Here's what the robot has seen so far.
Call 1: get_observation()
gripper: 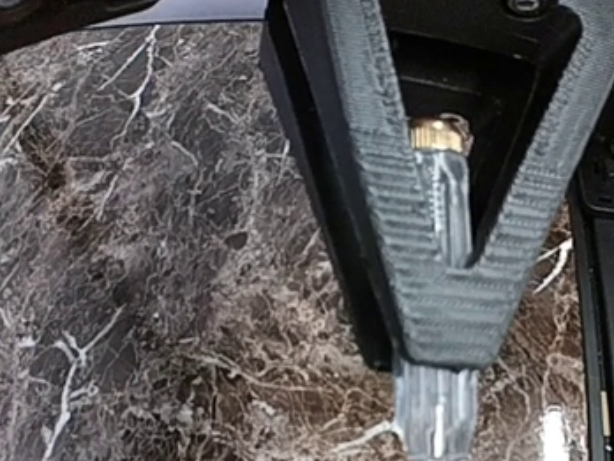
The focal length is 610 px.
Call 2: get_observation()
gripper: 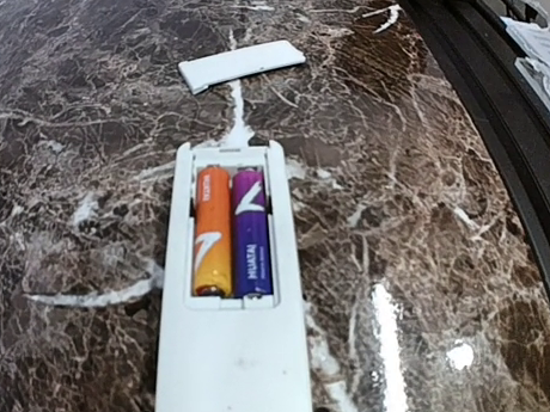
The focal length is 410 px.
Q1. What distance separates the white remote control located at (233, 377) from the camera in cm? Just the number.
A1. 8.6

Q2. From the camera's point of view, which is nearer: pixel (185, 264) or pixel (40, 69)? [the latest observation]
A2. pixel (185, 264)

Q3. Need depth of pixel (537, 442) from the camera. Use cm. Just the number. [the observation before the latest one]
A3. 31.9

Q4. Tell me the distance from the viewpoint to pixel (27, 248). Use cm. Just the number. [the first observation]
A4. 45.3

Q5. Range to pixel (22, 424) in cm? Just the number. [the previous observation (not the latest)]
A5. 35.8

